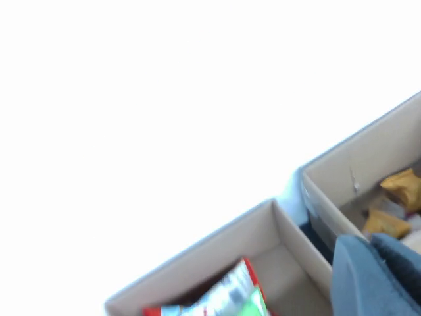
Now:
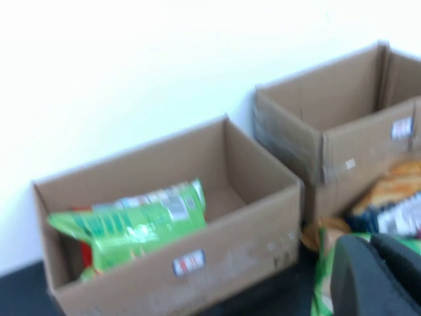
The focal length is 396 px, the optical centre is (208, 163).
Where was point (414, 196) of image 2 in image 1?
out of view
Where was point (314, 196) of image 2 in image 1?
hidden
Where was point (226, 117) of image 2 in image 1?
[273, 201]
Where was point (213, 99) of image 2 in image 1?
[259, 187]
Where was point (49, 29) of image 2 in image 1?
[95, 198]
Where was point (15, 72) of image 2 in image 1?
[71, 238]
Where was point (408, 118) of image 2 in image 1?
out of view
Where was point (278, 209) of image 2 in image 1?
out of view
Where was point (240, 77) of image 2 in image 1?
[284, 162]
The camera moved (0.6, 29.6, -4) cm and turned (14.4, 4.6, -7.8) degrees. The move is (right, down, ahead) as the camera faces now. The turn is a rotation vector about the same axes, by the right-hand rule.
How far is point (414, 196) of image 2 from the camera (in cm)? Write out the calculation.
In image 1: out of view, so can't triangulate
Estimated depth ≈ 55.9 cm
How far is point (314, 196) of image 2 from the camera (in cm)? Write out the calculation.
In image 1: hidden, so can't triangulate
Estimated depth ≈ 57.5 cm
